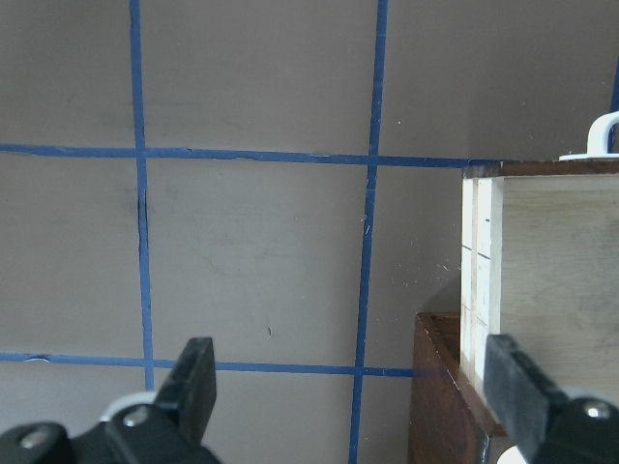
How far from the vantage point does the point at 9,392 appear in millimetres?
520

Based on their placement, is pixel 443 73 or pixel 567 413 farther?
pixel 443 73

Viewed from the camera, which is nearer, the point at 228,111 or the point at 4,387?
the point at 228,111

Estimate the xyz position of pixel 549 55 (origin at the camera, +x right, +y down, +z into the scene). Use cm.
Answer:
(22.8, -17.2, 44.2)

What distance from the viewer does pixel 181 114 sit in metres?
0.457

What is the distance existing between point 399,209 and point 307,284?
0.421 ft

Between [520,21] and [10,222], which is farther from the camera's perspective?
[10,222]

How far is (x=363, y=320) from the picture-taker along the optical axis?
19.65 inches

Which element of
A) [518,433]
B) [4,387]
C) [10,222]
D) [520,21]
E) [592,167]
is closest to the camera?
[518,433]

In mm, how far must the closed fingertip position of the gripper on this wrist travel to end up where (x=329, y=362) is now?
366

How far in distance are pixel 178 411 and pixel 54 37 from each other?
1.527ft

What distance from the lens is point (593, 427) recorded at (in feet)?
0.295

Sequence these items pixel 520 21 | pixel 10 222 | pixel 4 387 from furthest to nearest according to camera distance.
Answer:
pixel 4 387, pixel 10 222, pixel 520 21

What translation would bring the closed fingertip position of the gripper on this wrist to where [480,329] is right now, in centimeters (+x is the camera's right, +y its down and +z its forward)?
(10.9, 3.4, 17.4)

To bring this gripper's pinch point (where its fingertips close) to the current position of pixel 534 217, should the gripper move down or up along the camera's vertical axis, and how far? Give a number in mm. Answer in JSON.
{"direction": "up", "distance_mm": 49}

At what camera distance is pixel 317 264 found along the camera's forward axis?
1.597 ft

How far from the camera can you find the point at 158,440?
0.087 metres

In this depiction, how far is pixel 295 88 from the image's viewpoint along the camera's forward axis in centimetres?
45.1

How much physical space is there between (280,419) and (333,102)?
359 mm

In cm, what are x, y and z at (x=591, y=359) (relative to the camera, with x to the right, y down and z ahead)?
(22.4, 10.5, 36.8)

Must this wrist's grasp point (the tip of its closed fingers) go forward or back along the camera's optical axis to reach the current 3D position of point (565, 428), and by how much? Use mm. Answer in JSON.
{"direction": "back", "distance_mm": 70}

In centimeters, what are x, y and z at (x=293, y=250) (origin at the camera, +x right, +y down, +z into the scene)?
(-2.5, 2.2, 48.4)

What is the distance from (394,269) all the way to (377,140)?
138 mm

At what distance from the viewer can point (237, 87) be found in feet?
1.479

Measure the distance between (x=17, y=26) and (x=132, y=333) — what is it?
33.4 centimetres

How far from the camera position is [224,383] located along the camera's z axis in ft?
1.694

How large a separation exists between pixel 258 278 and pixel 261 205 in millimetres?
81
